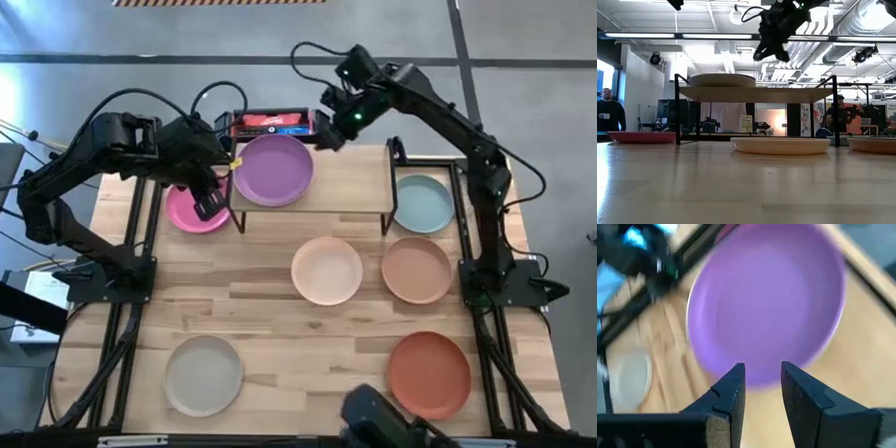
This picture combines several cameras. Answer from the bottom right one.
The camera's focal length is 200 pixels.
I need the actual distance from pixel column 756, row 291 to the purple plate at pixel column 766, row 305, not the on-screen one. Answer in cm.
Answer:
2.5 cm.
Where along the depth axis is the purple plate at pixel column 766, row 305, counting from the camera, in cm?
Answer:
25.2 cm.
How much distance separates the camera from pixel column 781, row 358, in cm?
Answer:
22.5 cm.
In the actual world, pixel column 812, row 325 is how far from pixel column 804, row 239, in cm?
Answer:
9.4 cm.
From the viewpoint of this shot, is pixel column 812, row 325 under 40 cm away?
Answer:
Yes.
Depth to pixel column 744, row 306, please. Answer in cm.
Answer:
26.6 cm.
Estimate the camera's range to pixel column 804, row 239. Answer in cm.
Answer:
22.0 cm.
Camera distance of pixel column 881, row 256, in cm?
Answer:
110.4 cm.
